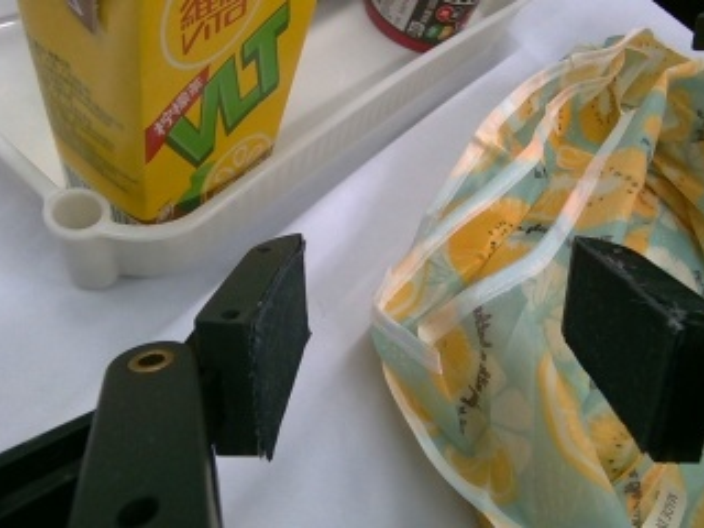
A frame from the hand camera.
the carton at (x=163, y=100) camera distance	12.4cm
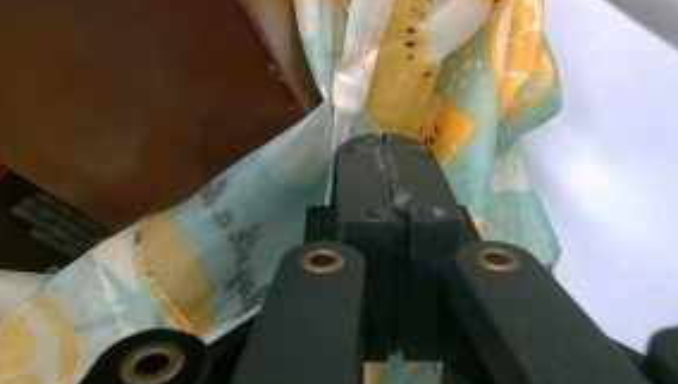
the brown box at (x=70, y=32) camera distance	6.9cm
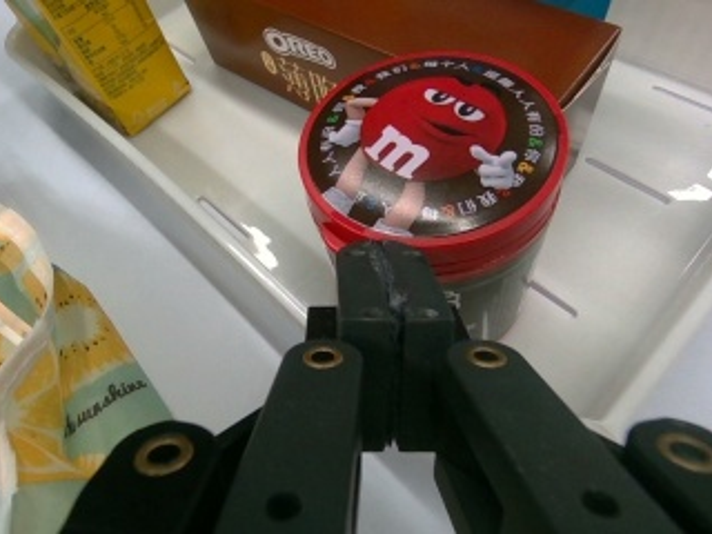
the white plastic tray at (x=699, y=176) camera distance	18.9cm
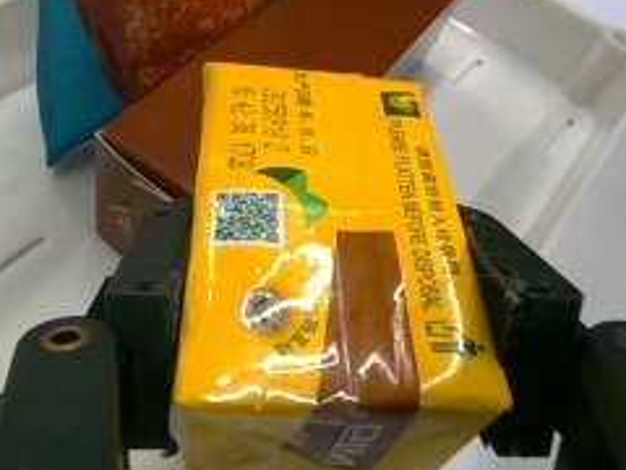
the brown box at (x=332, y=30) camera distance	19.8cm
